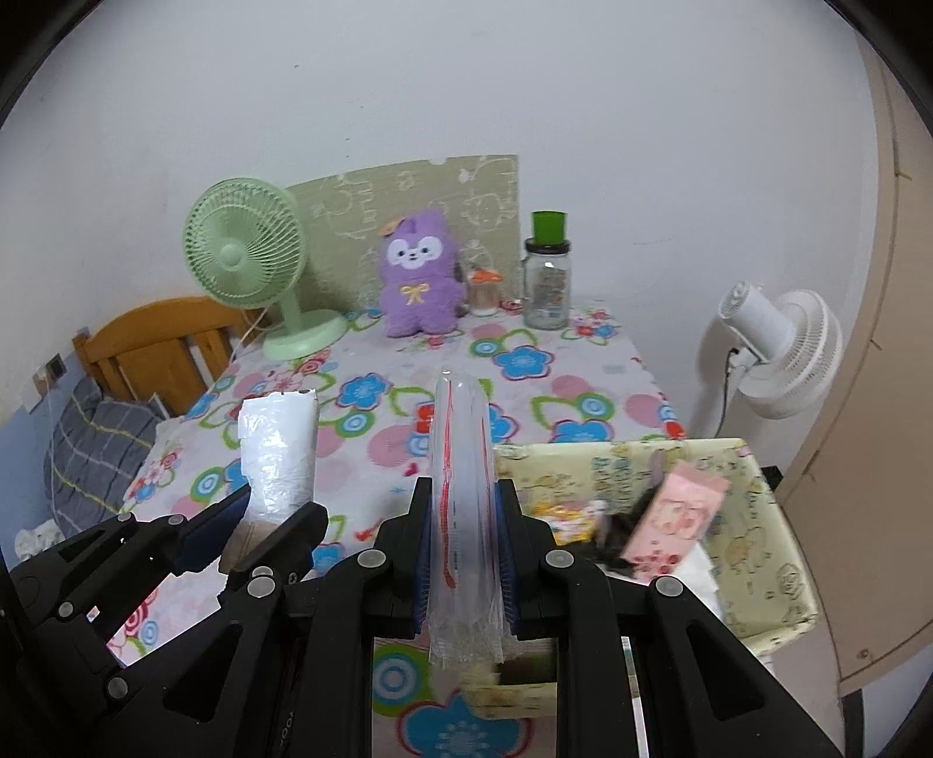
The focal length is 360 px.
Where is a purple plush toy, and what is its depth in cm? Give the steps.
Position in the image: (423, 295)
Endpoints: (380, 275), (454, 270)
Span in the image = sqrt((454 - 380)^2 + (275 - 270)^2) = 74 px
Real span: about 12.4 cm
Distance = focal length * real span / span in the image = 360 * 12.4 / 74 = 60.3 cm
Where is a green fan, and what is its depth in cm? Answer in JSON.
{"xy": [244, 235], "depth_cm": 40.0}
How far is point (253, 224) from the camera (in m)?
0.397
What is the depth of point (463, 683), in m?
0.117
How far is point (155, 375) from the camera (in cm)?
78.7
